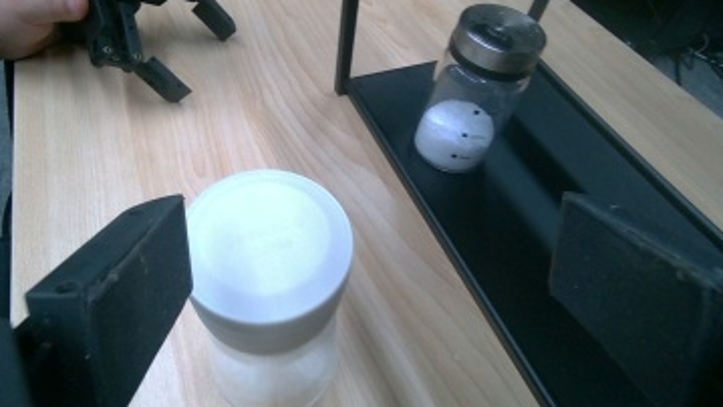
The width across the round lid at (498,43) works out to 5 cm.
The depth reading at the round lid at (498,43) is 25 cm.
